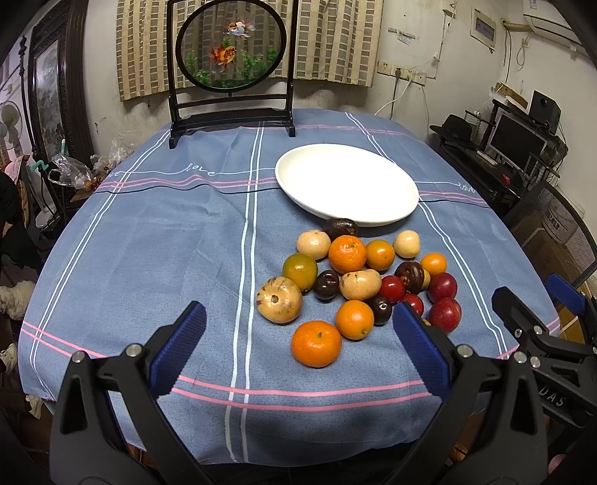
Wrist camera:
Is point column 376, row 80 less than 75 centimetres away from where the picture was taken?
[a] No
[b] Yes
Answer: a
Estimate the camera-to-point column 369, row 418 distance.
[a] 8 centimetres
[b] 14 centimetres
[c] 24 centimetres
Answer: b
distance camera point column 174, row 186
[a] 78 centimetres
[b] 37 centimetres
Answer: b
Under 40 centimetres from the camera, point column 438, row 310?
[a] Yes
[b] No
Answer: a
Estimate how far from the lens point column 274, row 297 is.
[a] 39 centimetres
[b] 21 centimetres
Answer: b
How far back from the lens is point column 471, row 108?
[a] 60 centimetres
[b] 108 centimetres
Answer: b
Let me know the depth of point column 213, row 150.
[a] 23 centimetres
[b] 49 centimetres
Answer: b
